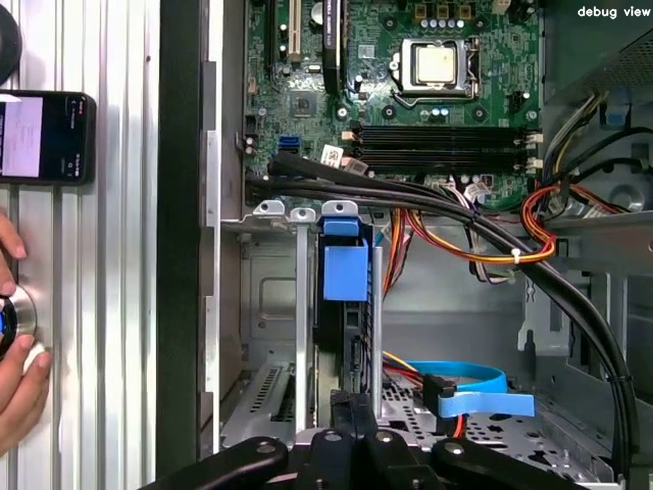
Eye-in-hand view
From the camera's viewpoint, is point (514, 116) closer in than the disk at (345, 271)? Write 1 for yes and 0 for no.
0
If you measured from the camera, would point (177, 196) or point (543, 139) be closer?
point (177, 196)
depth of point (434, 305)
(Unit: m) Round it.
0.35 meters
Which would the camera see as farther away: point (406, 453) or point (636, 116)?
point (636, 116)
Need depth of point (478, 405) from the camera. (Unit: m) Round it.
0.15 meters
